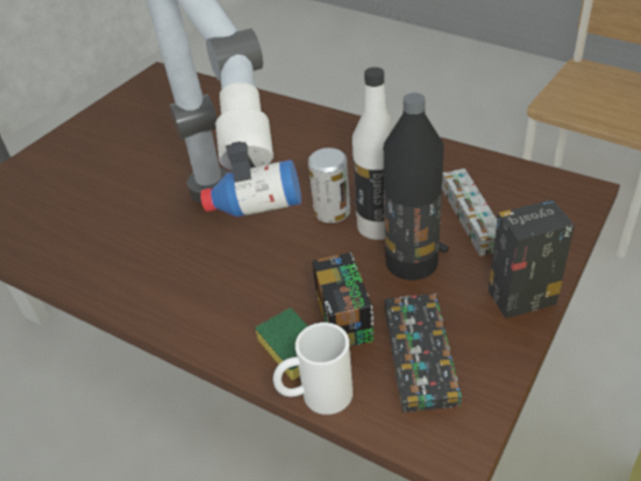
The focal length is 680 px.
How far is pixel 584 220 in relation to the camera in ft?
3.85

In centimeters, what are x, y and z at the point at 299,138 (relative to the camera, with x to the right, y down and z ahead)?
(-4.3, -21.4, 143.1)

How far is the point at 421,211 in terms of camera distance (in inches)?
39.55

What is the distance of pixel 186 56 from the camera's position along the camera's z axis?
3.720ft

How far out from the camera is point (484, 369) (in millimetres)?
962

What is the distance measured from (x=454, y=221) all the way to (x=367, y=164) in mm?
221

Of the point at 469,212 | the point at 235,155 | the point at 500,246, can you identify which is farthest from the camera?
the point at 469,212

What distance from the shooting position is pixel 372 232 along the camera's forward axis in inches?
46.18

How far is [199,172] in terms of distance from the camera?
1.26m

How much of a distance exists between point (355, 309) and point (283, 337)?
0.391ft

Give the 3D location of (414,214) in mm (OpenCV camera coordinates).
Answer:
(140, -38, 1008)

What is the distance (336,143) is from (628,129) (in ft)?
3.69

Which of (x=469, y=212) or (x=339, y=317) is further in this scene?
(x=469, y=212)

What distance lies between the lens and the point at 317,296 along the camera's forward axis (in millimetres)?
1085

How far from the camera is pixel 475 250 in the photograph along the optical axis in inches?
44.92

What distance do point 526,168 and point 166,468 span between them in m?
1.24
